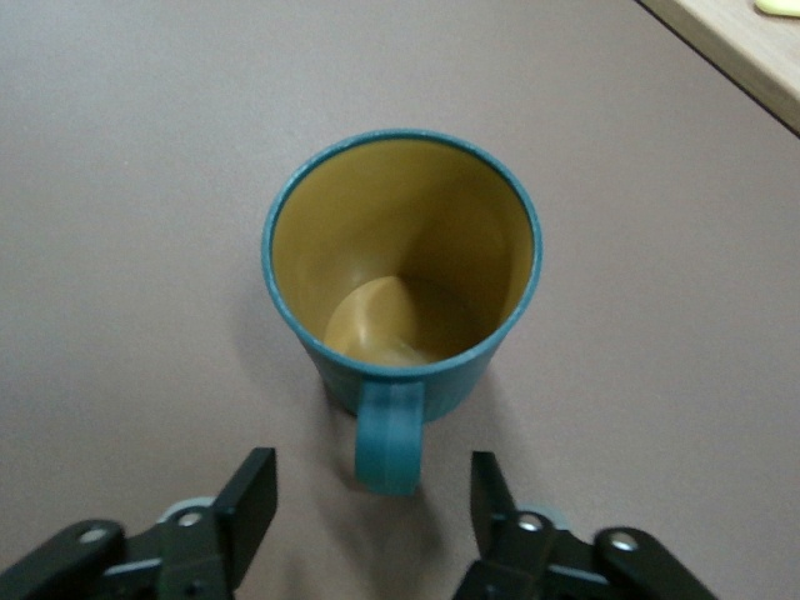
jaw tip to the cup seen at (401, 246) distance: 0.103 m.
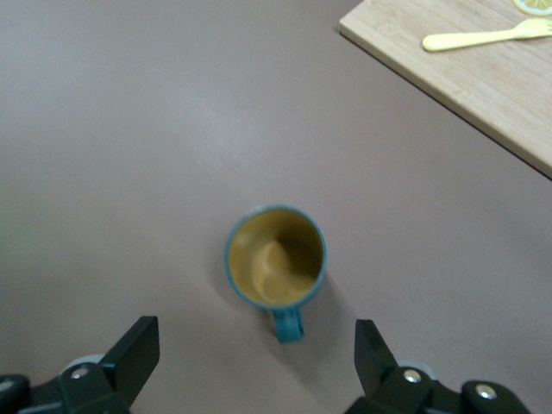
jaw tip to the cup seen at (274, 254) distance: 0.195 m.
